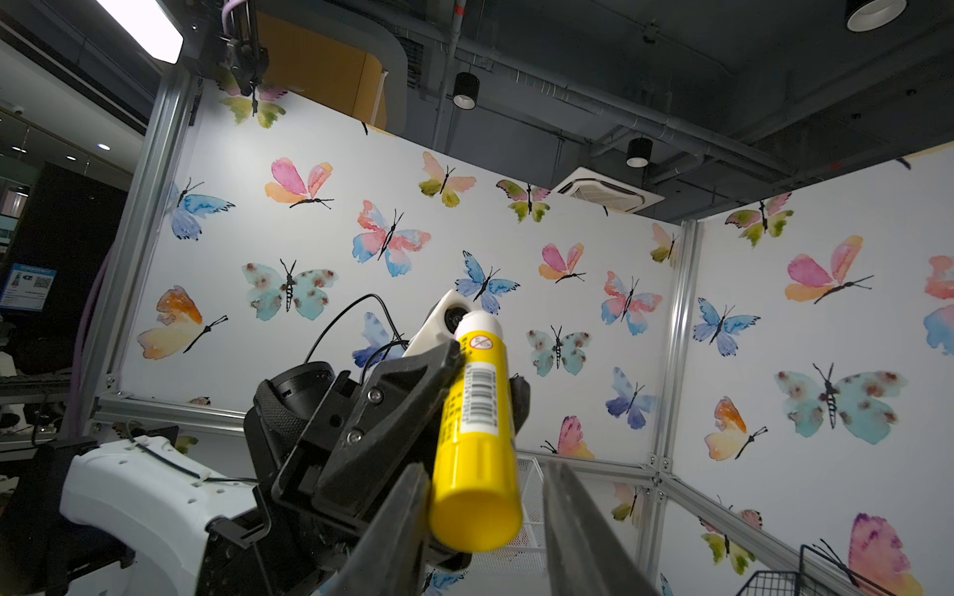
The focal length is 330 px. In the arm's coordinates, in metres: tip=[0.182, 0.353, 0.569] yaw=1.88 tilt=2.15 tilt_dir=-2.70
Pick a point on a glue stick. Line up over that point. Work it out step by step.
Glue stick: pixel (478, 465)
Spot straight below the gripper: (481, 486)
Error right in the picture ~ -0.002 m
Error up in the picture ~ -0.006 m, after correcting for the viewing angle (in raw pixels, the point is above the landing spot)
Picture right, in the arm's axes = (cos(yaw), sin(yaw)) = (cos(1.88), sin(1.88)) = (-0.304, 0.953)
Picture up, in the arm's axes = (-sin(yaw), cos(yaw)) = (-0.953, -0.304)
Move = error right * picture right + error up * picture up = -0.002 * (-0.304, 0.953) + (-0.006) * (-0.953, -0.304) = (0.006, 0.000) m
Goal = tip + move = (0.182, 0.353) + (0.006, 0.000) = (0.188, 0.353) m
Distance to move = sqrt(0.006**2 + 0.000**2) = 0.006 m
Lined up before moving (within 0.02 m)? 0.006 < 0.02, so yes
